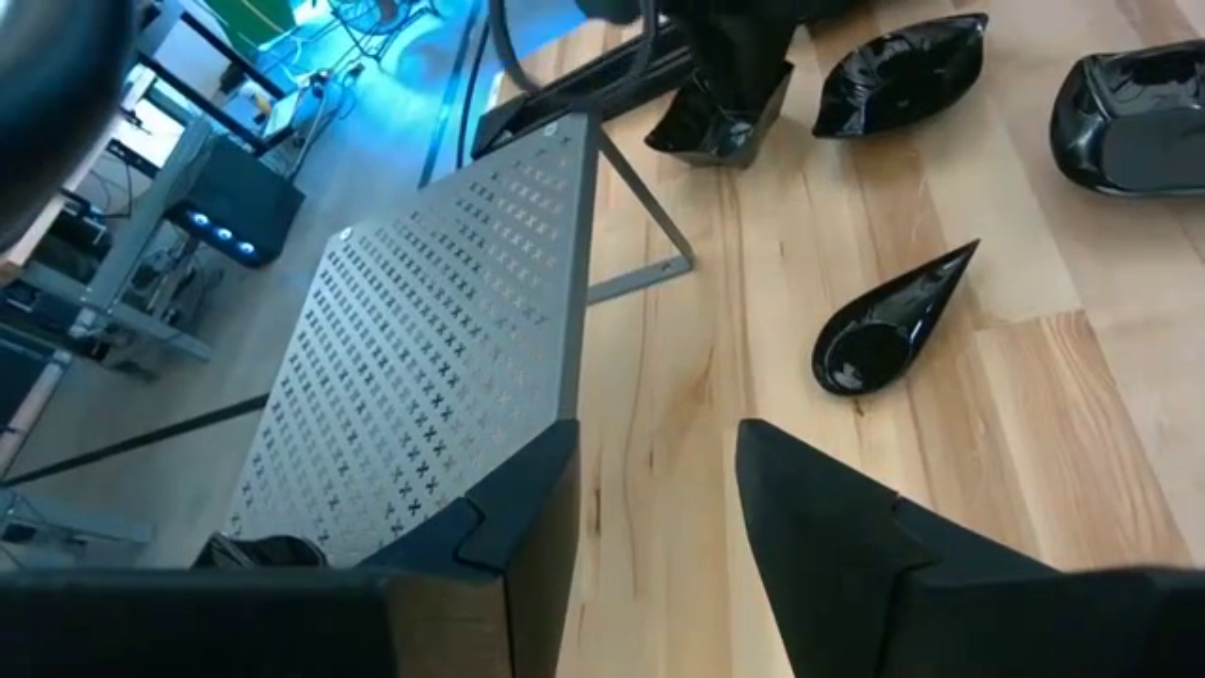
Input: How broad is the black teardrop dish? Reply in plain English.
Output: Maybe 3.6 cm.
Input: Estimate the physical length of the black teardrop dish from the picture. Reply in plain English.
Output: It measures roughly 7.9 cm.
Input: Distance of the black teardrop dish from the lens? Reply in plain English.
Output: 30.0 cm.
